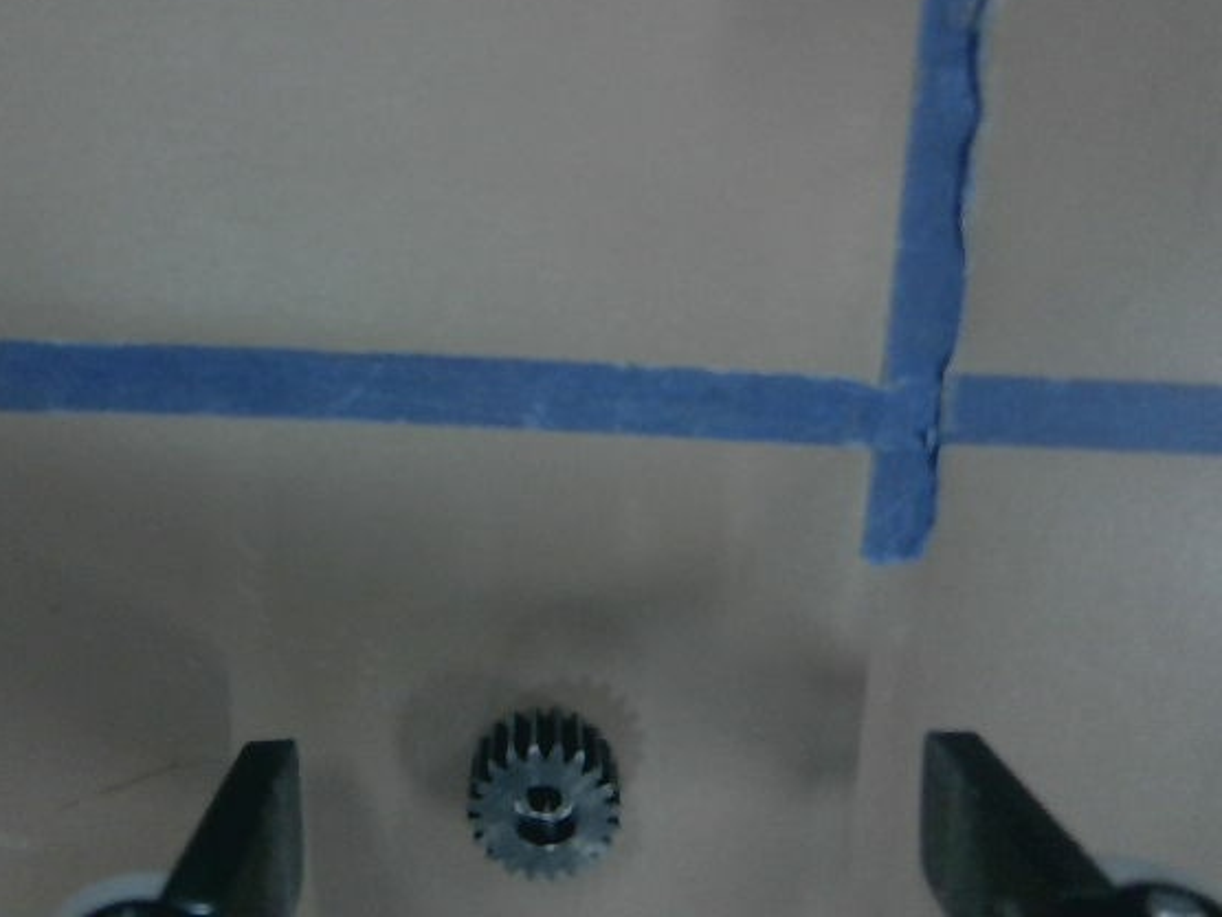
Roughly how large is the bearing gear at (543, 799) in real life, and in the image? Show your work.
True size ≈ 2.3 cm
Opposite edges: (543, 711), (543, 876)
Apparent size = 876 - 711 = 165 px
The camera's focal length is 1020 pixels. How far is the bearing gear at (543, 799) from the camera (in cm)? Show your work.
Distance = focal length * true size / apparent size = 1020 * 2.3 / 165 = 14.2 cm
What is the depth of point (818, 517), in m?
0.14
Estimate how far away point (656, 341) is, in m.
0.14
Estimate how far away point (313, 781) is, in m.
0.15
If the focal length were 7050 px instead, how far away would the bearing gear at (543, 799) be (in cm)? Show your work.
Distance = focal length * true size / apparent size = 7050 * 2.3 / 165 = 98.3 cm
